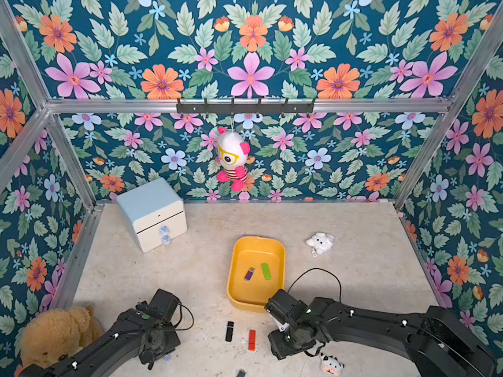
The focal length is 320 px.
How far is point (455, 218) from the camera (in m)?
0.970
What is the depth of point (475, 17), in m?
0.794
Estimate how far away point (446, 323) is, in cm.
47.4
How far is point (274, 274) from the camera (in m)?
1.028
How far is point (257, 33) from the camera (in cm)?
81.4
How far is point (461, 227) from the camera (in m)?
0.952
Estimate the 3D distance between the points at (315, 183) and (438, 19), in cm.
57.1
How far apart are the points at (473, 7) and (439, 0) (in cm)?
9.4
